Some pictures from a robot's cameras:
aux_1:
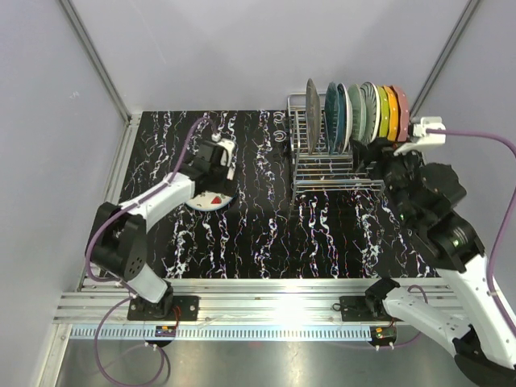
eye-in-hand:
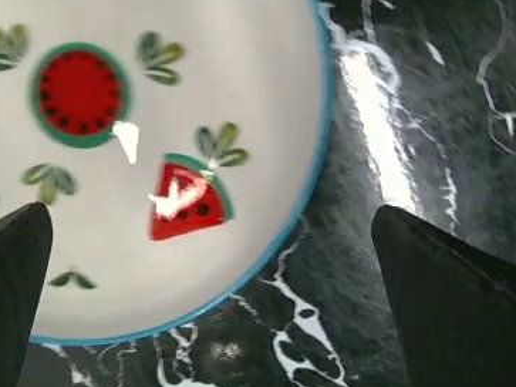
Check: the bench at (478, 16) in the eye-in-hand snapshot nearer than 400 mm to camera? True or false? True
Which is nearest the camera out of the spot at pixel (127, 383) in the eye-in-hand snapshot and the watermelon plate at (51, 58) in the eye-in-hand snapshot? The watermelon plate at (51, 58) in the eye-in-hand snapshot
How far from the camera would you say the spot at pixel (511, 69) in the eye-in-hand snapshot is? 220 mm
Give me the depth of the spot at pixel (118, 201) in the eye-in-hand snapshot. 226 mm
